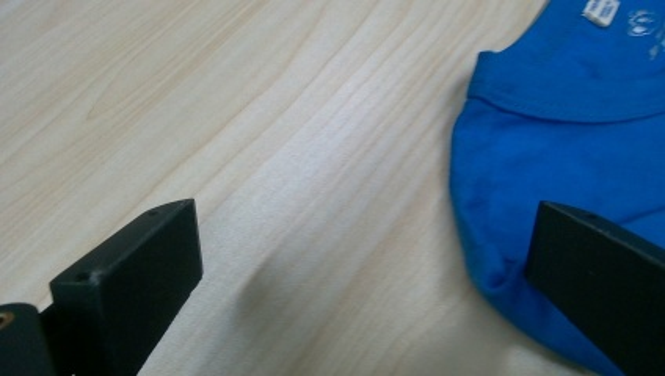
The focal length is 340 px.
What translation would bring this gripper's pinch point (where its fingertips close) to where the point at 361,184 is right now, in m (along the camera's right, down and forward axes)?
(0.001, -0.009, 0.009)

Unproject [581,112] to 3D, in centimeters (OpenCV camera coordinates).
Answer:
(9.1, -2.8, 12.3)

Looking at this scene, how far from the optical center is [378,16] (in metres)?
0.156

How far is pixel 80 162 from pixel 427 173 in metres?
0.136

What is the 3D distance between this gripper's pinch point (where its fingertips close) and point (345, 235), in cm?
1.0

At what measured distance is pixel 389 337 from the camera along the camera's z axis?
10.2cm

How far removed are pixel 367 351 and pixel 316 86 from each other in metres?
0.101

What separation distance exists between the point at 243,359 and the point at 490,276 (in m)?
0.078

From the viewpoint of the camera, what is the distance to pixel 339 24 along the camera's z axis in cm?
15.6

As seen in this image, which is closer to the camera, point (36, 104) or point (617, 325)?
point (617, 325)

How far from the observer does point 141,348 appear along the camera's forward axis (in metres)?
0.063

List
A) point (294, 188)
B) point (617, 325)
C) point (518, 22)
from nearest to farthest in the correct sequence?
point (617, 325), point (294, 188), point (518, 22)

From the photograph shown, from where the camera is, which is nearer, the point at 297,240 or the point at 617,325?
the point at 617,325

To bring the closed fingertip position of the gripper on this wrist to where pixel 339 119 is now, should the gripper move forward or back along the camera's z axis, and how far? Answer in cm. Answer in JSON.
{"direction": "forward", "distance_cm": 2.1}

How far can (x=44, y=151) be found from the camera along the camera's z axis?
13.9 cm

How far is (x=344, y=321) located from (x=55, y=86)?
0.536ft

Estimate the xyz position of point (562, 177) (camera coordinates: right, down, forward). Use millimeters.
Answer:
(78, -3, 115)

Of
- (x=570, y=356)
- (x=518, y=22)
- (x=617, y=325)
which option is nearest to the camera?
(x=617, y=325)

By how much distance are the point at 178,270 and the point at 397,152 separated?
3.31 inches

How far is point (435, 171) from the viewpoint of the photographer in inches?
4.83

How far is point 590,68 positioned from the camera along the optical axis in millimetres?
134

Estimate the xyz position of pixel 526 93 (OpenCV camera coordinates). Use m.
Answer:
(0.072, -0.035, 0.126)

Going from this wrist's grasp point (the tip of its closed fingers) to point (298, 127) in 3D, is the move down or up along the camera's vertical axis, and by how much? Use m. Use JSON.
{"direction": "up", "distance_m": 0.031}

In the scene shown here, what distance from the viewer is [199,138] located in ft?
0.447

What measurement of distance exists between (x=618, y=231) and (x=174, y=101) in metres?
0.154

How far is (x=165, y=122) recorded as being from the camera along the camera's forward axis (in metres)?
0.140

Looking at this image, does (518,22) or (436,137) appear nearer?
(436,137)
